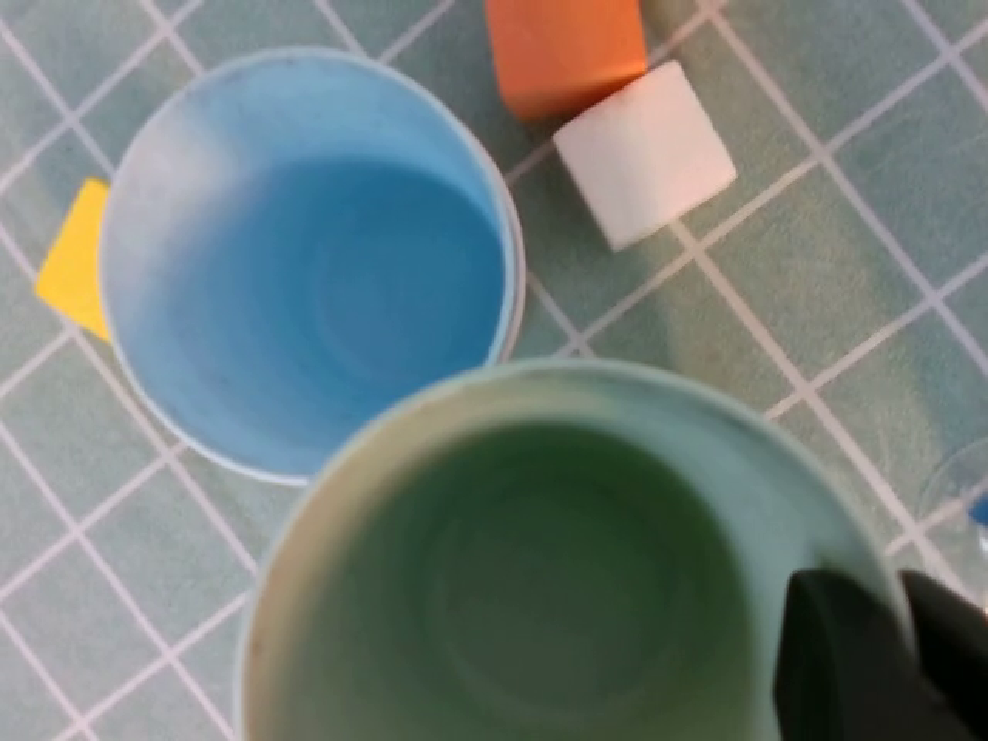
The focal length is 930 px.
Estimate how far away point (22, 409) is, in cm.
29.0
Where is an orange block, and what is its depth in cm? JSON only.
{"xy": [564, 53], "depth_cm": 22.6}
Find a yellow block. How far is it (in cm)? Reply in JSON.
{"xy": [67, 284], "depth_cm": 24.5}
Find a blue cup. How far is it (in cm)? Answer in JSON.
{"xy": [311, 243], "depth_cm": 24.6}
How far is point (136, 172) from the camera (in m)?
0.175
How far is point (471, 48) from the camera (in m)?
0.262
